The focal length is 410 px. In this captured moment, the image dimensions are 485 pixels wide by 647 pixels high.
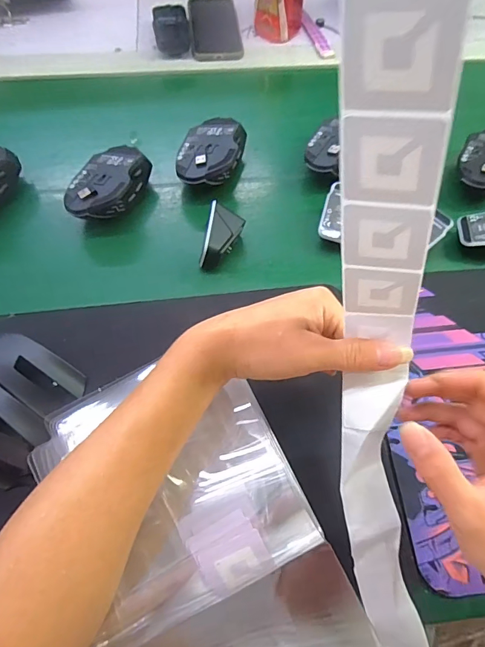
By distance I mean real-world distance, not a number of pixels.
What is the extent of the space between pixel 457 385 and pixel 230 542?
0.178 metres

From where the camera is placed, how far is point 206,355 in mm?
254

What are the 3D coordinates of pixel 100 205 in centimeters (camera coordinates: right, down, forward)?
(-15.5, -12.8, 44.6)

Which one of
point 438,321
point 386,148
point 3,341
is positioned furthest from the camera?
point 438,321

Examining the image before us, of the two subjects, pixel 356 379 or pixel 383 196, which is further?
pixel 356 379

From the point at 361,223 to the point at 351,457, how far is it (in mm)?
168

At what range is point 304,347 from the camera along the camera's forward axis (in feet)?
0.843

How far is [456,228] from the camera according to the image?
1.557 ft

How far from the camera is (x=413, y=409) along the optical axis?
307 mm

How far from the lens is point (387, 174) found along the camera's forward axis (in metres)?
0.180

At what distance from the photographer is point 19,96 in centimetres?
56.7

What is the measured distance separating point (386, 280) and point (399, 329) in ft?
0.148

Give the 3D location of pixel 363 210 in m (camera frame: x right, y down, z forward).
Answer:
(0.059, -0.055, 0.200)

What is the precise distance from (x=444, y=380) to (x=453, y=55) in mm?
202

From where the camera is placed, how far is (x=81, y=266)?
462 millimetres

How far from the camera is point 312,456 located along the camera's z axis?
15.09 inches

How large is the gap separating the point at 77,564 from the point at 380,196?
0.780 ft

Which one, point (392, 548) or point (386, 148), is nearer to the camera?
point (386, 148)

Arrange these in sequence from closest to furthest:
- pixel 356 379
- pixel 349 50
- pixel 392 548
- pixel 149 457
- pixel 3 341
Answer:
pixel 349 50, pixel 149 457, pixel 356 379, pixel 392 548, pixel 3 341

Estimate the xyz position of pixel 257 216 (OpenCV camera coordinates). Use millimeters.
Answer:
(19, -132, 505)

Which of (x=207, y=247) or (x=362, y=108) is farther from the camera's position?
(x=207, y=247)

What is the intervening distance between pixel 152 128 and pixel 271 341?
0.439m

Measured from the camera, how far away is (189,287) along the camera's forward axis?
0.447m
